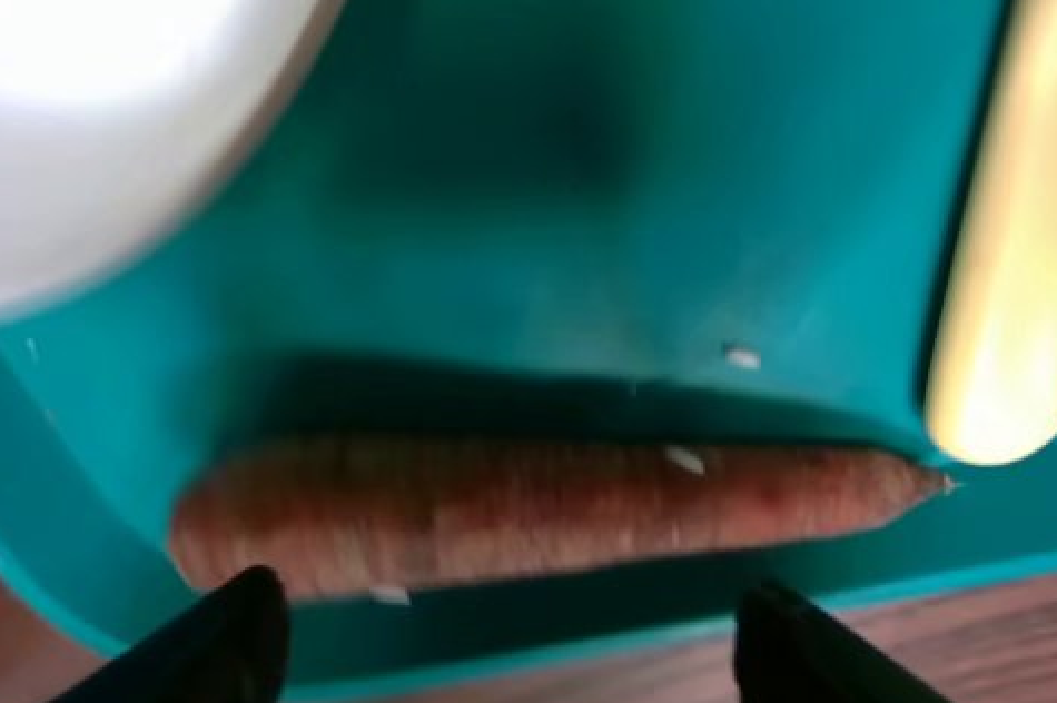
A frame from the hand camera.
straight-line distance the yellow spoon at (1035, 214) to the small orange carrot at (546, 512) (mm)	85
viewer distance to the small orange carrot (mm)	123
the small orange carrot size along longest axis (mm)	127
the teal tray depth estimate (mm)	110
the small orange carrot est. width (mm)	22
